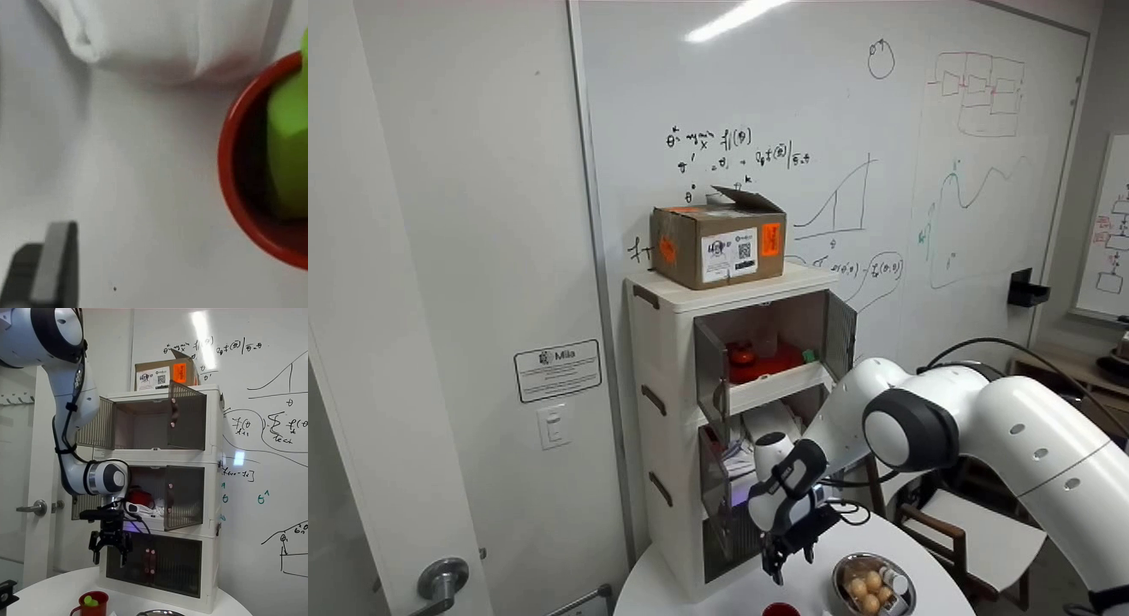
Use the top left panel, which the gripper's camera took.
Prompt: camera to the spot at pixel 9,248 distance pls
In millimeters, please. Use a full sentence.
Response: The spot at pixel 9,248 is at a depth of 356 millimeters.

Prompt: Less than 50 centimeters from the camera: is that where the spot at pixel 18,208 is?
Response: Yes.

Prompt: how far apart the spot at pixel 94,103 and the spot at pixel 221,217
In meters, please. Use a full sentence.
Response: The actual distance between the spot at pixel 94,103 and the spot at pixel 221,217 is close to 0.089 meters.

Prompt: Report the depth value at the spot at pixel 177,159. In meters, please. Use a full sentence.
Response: The distance from the camera to the spot at pixel 177,159 is 0.345 meters.

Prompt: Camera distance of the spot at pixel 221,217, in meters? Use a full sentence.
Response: The z-distance from the camera to the spot at pixel 221,217 is 0.348 meters.

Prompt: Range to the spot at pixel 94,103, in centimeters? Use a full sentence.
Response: The spot at pixel 94,103 sits 34.4 centimeters from the camera.

